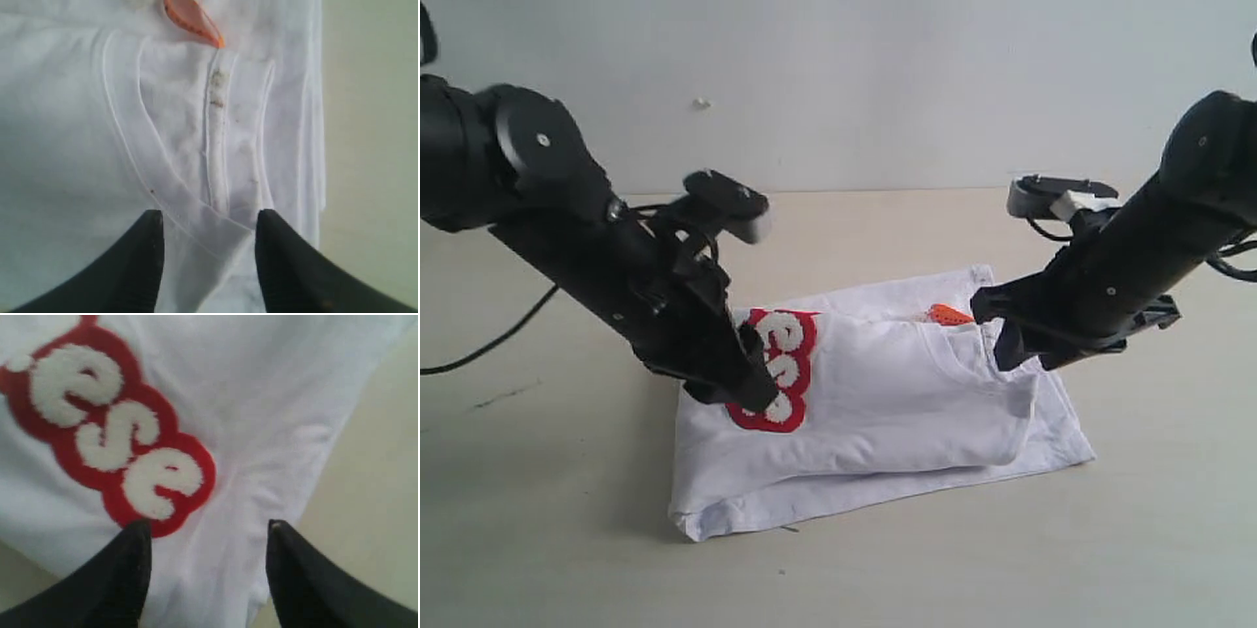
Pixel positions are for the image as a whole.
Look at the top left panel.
From the hand's current position, the orange neck tag at pixel (x=191, y=20) is to the left.
The approach depth from the fingertips to the orange neck tag at pixel (x=191, y=20) is about 4.0 inches.
Pointing the fingers straight at the ribbed collar at pixel (x=215, y=130) calls for a shift of 0.1 inches right and 0.7 inches up.
In the pointing direction, the distance still to close between the jaws and the ribbed collar at pixel (x=215, y=130) is 2.8 inches.
